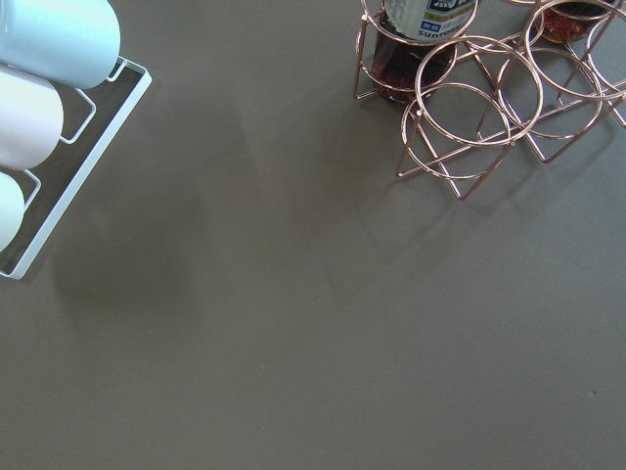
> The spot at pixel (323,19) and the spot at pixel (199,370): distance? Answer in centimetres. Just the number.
36.0
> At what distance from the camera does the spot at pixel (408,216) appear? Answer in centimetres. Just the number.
40.8
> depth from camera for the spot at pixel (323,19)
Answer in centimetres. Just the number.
46.5
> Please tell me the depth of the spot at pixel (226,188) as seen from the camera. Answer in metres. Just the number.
0.418
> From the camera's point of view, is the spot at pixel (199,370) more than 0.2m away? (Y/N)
Y.
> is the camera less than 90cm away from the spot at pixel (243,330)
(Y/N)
Y.
